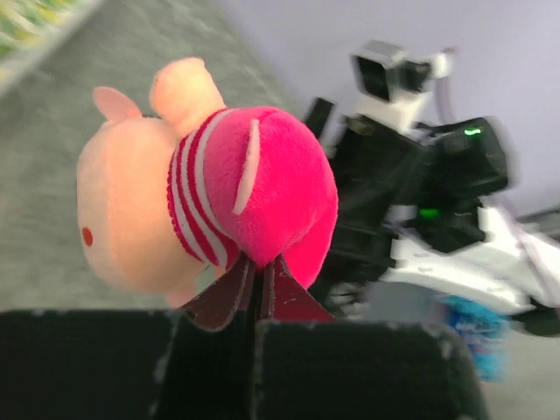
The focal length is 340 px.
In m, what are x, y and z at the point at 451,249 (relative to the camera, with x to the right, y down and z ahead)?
(0.195, 0.042, 0.385)

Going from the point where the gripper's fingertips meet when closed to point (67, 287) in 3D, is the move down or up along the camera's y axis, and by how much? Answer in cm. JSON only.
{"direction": "down", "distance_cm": 6.6}

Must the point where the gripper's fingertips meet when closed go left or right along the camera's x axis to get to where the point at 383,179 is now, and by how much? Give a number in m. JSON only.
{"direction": "right", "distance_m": 0.087}

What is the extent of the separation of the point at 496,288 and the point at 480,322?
311 mm

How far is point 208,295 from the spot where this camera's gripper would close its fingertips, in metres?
0.06

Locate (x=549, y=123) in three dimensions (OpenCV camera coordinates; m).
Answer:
(0.453, -0.148, 0.568)

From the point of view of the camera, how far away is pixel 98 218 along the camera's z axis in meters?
0.16

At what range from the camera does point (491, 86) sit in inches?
22.48

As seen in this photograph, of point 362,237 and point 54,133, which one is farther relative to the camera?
point 54,133

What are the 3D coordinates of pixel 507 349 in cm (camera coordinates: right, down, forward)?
(56.8, 34.2, 84.3)

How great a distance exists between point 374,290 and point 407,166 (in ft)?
1.53

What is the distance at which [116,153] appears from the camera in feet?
0.52

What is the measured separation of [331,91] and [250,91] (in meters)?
0.18

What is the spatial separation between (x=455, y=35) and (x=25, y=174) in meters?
0.65

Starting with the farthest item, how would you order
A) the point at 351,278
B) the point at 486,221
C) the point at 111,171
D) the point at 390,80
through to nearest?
1. the point at 351,278
2. the point at 486,221
3. the point at 390,80
4. the point at 111,171

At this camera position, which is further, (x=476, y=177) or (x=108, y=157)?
(x=476, y=177)

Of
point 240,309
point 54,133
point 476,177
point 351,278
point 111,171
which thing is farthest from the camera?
point 351,278

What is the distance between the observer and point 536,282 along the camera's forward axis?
16.68 inches

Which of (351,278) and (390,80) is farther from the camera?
(351,278)

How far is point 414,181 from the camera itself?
269mm

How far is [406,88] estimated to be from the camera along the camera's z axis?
0.28 m

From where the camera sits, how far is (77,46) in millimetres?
469

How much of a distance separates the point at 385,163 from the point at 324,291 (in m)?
0.34

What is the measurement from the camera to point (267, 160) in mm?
122

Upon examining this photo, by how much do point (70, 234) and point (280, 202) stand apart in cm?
36.6

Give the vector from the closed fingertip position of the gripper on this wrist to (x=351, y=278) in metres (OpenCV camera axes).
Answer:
(0.115, 0.083, 0.367)

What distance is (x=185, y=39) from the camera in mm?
590
